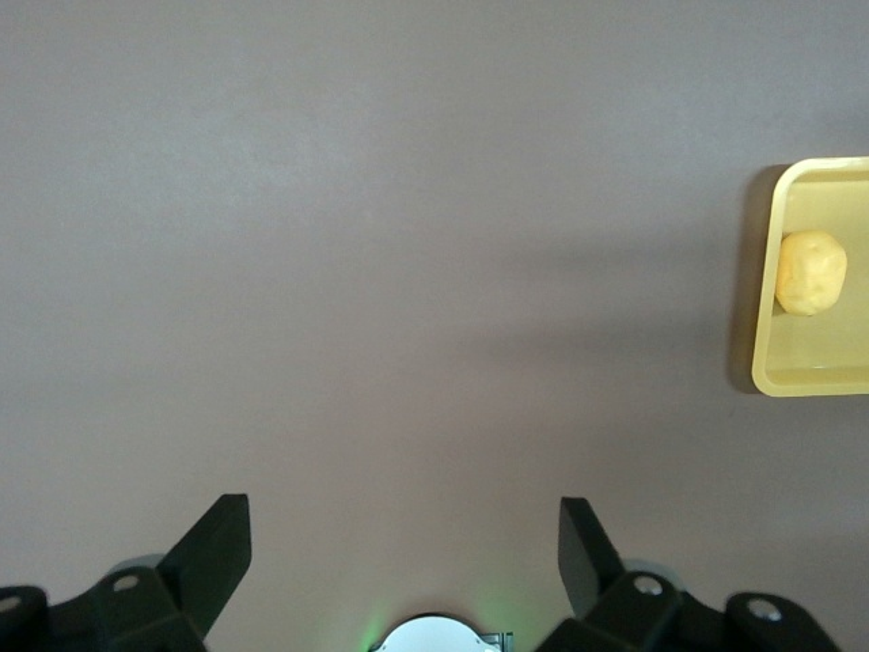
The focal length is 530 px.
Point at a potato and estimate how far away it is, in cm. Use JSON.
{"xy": [812, 261], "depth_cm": 55.3}
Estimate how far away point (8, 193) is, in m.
0.56
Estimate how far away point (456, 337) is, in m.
0.60
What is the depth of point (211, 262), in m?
0.58
